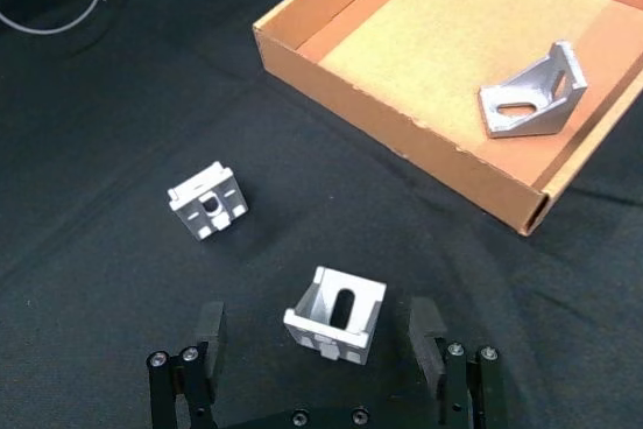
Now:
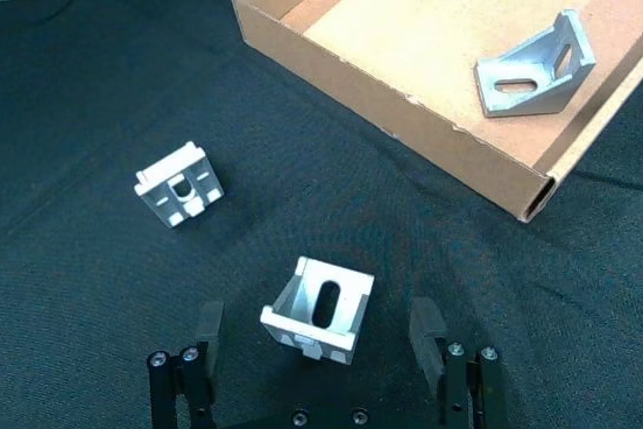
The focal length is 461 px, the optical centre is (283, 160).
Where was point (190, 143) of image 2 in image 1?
[216, 163]
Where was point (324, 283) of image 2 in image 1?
[340, 291]
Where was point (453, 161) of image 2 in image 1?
[458, 179]
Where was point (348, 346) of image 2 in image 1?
[362, 346]
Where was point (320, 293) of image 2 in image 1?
[337, 299]
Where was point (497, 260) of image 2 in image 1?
[500, 270]
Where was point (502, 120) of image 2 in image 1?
[504, 140]
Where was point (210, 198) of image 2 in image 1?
[235, 213]
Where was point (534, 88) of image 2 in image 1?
[533, 110]
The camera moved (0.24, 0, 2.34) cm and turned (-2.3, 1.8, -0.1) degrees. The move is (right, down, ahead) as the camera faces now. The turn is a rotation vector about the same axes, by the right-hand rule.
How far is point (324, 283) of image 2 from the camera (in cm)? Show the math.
Match in image 1: (340, 291)
Lens distortion: small
Without the rotation = (340, 291) rotated by (2.3, -1.8, 0.1) degrees = (325, 271)
Shift in y = 271 − 283 = -12 px
Pixels from centre = 271 − 160 = 111 px
Depth = (focal length × move down − pixels from centre × move ahead) ÷ shift = (461 × 0 − 111 × 2.34) ÷ (-12) = (0 − 259.74) ÷ (-12) = -259.74 ÷ (-12) = 21.6 cm
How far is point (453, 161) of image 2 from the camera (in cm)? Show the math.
Match in image 1: (458, 179)
Lens distortion: small
Without the rotation = (458, 179) rotated by (2.3, -1.8, 0.1) degrees = (441, 161)
Shift in x = 441 − 453 = -12 px
Pixels from centre = 441 − 283 = 158 px
Depth = (focal length × move right − pixels from centre × move ahead) ÷ shift = (461 × 0.24 − 158 × 2.34) ÷ (-12) = (110.64 − 369.72) ÷ (-12) = -259.08 ÷ (-12) = 21.6 cm
